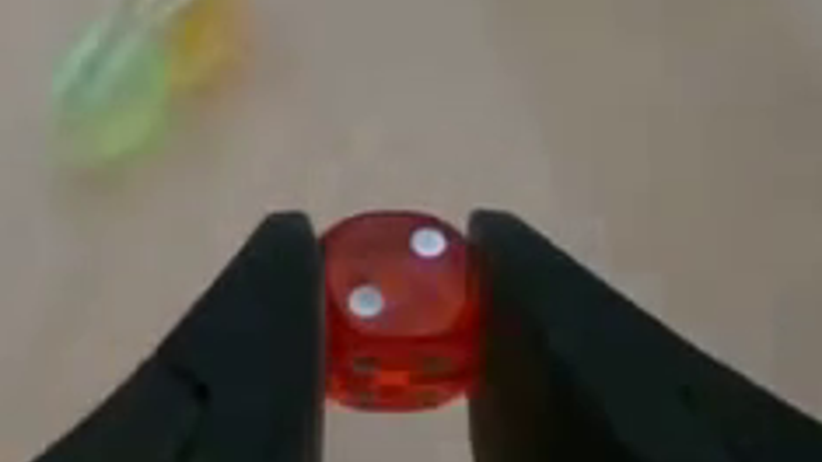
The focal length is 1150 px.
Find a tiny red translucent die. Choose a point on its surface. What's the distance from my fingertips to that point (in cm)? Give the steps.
Where the fingertips would meet: pixel (391, 273), depth ~ 10.9 cm
Tiny red translucent die: pixel (397, 306), depth ~ 9.1 cm
Ahead = object depth - fingertip depth = 9.1 - 10.9 = -1.8 cm
Right of the fingertips ~ -0.1 cm
Down from the fingertips ~ 0.0 cm
Distance = sqrt(ahead**2 + right**2 + down**2) = sqrt((-1.8)**2 + (-0.1)**2 + 0.0**2) = 1.8 cm
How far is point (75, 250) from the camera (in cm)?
15.8
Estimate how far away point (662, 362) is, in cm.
7.5
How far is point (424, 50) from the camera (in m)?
0.183
